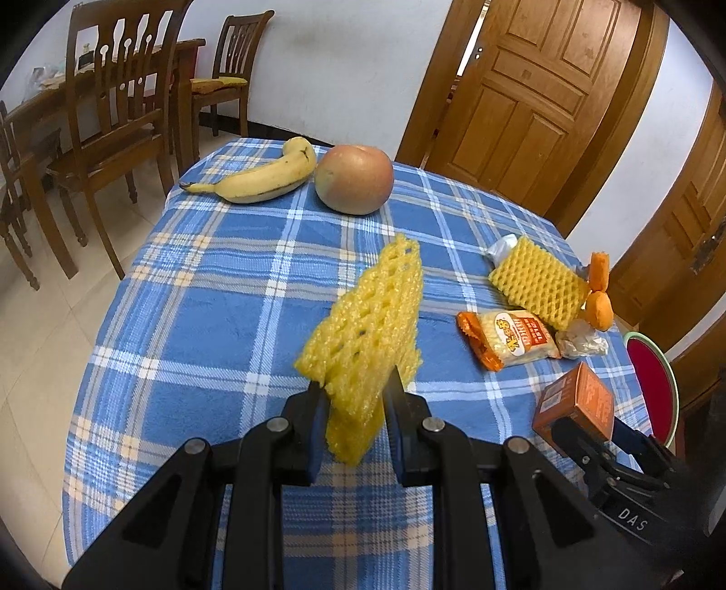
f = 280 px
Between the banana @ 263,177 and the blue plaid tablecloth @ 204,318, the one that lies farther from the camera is the banana.
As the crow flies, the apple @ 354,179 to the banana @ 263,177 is 7.8 centimeters.
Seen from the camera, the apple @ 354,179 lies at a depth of 20.9 centimeters.
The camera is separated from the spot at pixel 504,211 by 36.5 centimeters.
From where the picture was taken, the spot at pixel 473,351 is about 18.4 centimeters away.
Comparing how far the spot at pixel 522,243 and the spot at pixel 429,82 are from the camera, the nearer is the spot at pixel 522,243.
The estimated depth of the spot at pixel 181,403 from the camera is 11.6 centimeters.
